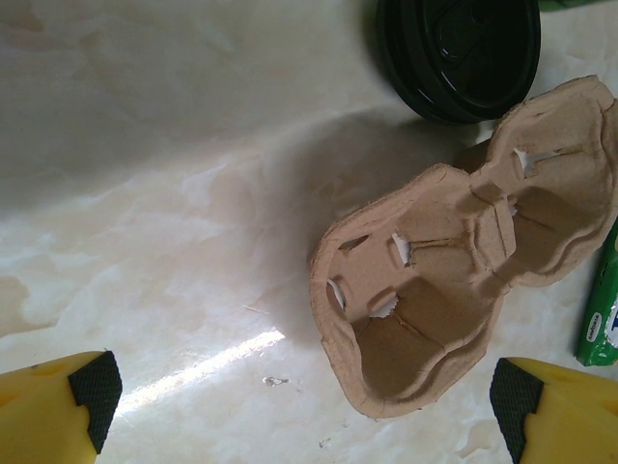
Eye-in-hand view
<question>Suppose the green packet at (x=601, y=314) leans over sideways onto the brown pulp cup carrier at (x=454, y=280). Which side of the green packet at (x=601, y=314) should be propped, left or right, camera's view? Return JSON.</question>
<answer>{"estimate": "left"}</answer>
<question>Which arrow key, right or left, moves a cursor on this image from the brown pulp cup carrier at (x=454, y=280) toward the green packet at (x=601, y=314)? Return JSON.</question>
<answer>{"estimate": "right"}</answer>
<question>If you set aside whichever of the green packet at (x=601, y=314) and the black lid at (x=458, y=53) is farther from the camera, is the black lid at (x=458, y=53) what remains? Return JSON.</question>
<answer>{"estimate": "yes"}</answer>
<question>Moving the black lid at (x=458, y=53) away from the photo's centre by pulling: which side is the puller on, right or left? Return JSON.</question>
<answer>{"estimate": "right"}</answer>
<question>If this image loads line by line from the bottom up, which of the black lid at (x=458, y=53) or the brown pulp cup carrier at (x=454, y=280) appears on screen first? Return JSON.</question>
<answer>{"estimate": "the brown pulp cup carrier"}</answer>
